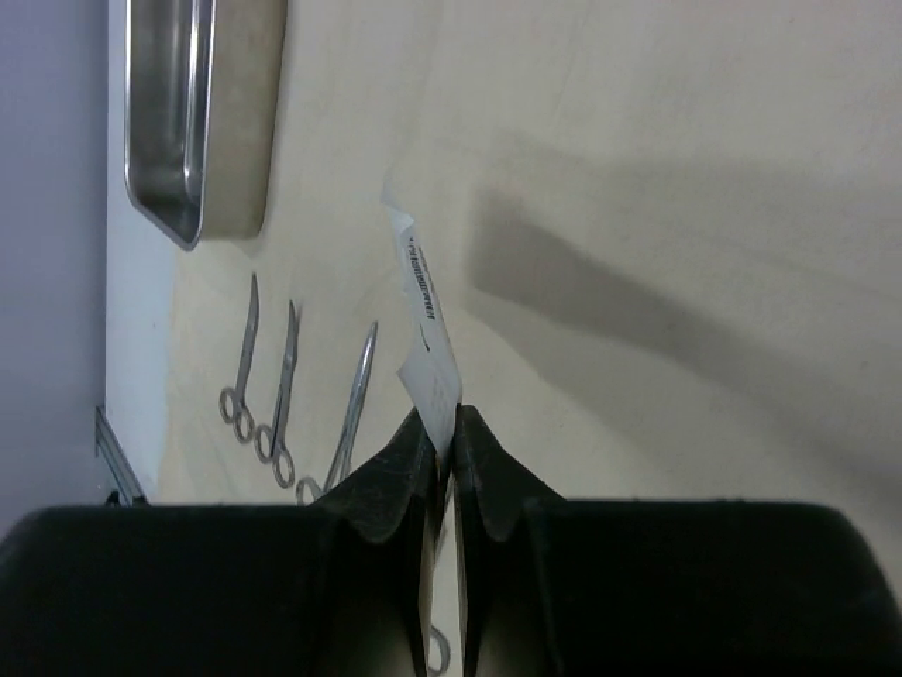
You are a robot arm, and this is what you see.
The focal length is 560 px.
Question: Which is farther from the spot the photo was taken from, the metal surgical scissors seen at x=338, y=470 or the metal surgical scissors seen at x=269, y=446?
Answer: the metal surgical scissors seen at x=269, y=446

